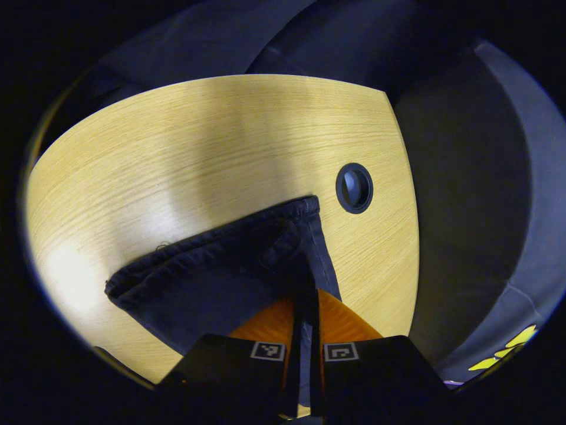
I'd like the distance from the camera to the surface at (173, 297).
A. 119 millimeters B. 61 millimeters
-> A
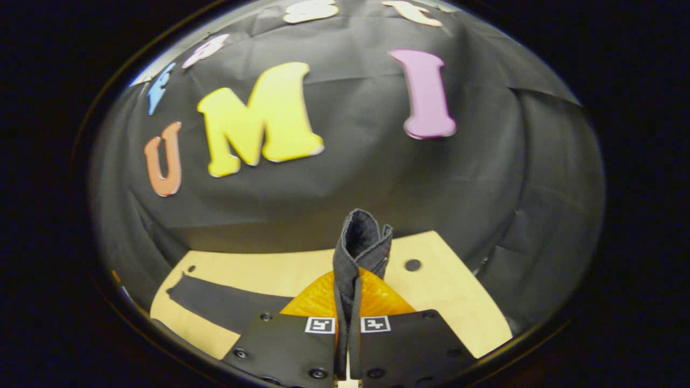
I'd like the distance from the camera to the surface at (324, 266).
A. 492 millimeters B. 295 millimeters
-> A
